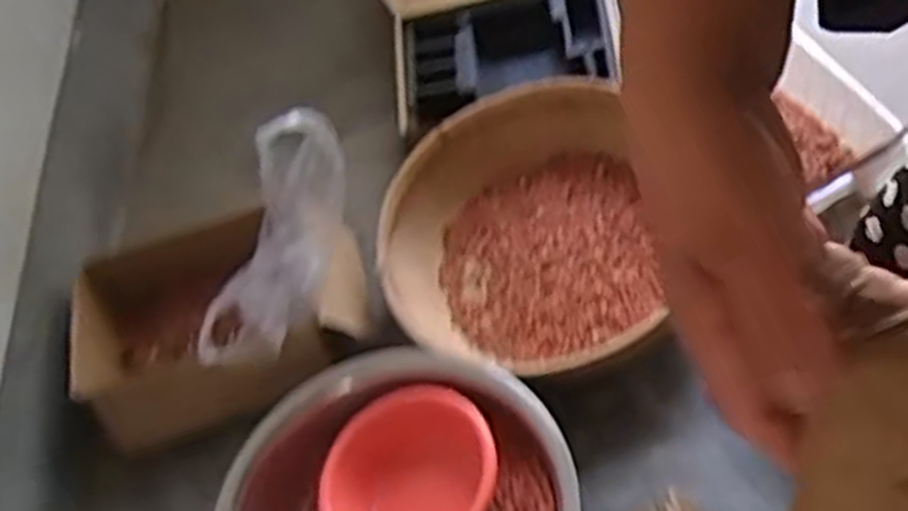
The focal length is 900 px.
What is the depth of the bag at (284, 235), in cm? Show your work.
Edge pixels: (311, 108), (239, 363)
Actual size ~ 36.0 cm
Apparent size = sqrt((311 - 239)**2 + (363 - 108)**2) = 265 px
Depth = focal length * actual size / apparent size = 900 * 36.0 / 265 = 122.3 cm
